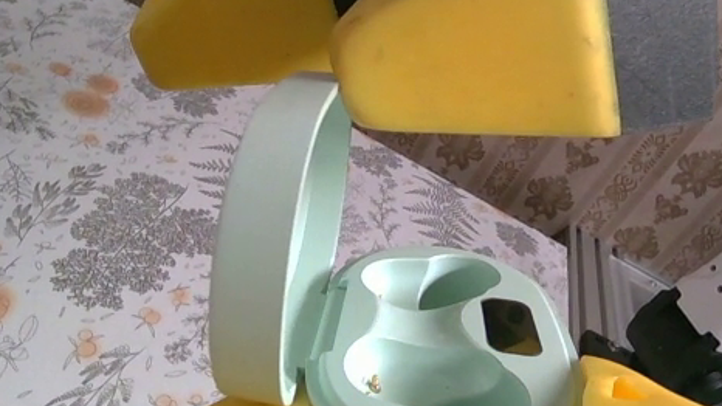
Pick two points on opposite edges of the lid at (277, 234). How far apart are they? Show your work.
Physical span ≈ 4.3 cm
Opposite edges: (250, 398), (304, 76)
Apparent span = sqrt((304 - 250)^2 + (398 - 76)^2) = 326 px
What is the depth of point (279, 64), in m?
0.162
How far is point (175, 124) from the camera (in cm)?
60.4
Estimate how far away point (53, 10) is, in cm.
64.9
